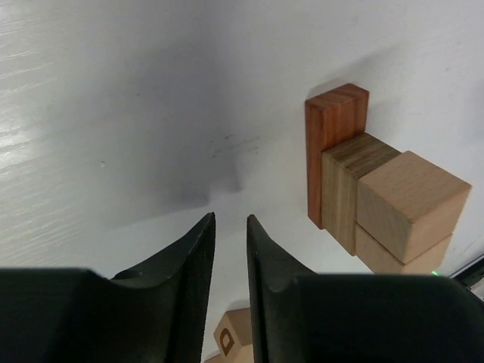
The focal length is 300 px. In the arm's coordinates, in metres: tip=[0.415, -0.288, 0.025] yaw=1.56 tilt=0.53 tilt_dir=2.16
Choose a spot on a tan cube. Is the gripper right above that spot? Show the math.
Tan cube: pixel (411, 202)
Spot straight below the gripper: (218, 201)
Error right in the image ≈ 0.054 m
Error up in the image ≈ 0.029 m
Image right, in the arm's axes = (cos(yaw), sin(yaw)) = (cos(1.56), sin(1.56)) = (0.011, 1.000)
Image up, in the arm's axes = (-sin(yaw), cos(yaw)) = (-1.000, 0.011)
Move = error right · image right + error up · image up = 0.054 · (0.011, 1.000) + 0.029 · (-1.000, 0.011) = (-0.028, 0.054) m
New position = tip + move = (0.415, -0.288) + (-0.028, 0.054) = (0.387, -0.234) m
Length of the move = √((-0.028)² + 0.054²) = 0.061 m
Lined up (within 0.02 m)? 0.061 ≥ 0.02, so no
